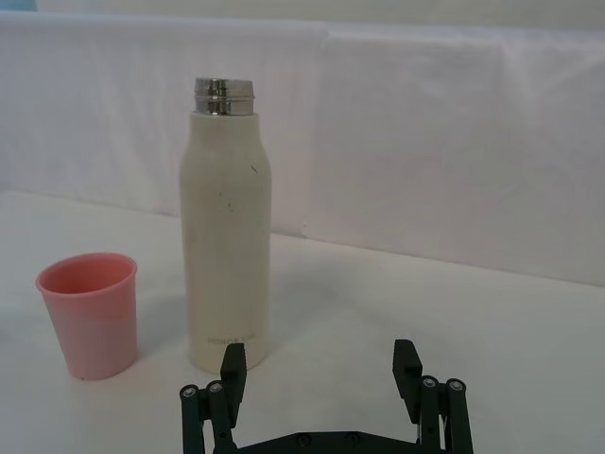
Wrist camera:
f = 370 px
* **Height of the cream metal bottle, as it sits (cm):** 22.1
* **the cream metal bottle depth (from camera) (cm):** 25.2
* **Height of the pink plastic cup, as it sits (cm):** 8.3
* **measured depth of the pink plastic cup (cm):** 26.0
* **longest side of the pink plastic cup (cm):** 10.2
